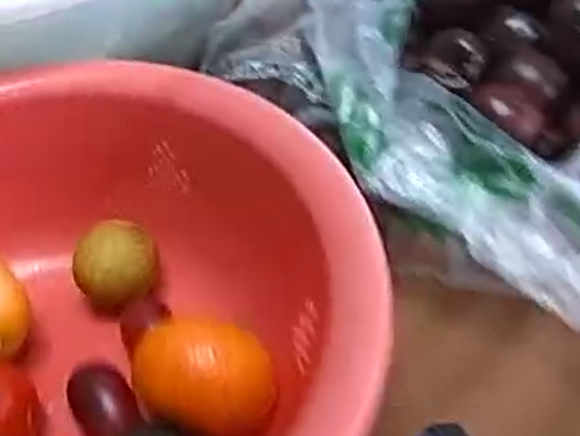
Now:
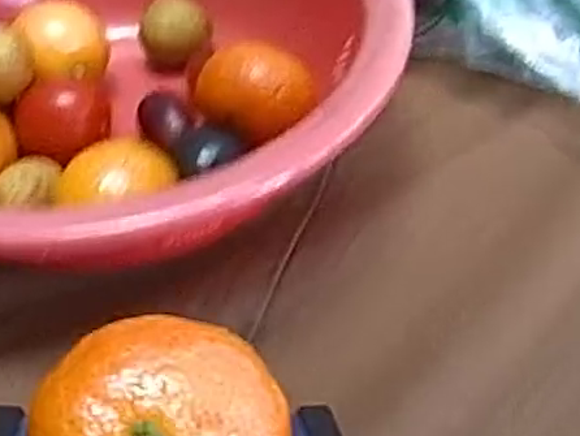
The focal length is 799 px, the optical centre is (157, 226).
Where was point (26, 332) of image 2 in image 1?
out of view
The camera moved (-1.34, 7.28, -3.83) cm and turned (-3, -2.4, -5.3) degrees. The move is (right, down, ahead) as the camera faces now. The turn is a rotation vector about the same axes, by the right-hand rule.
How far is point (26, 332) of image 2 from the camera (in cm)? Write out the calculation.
Match in image 1: out of view, so can't triangulate
Depth ≈ 23.1 cm
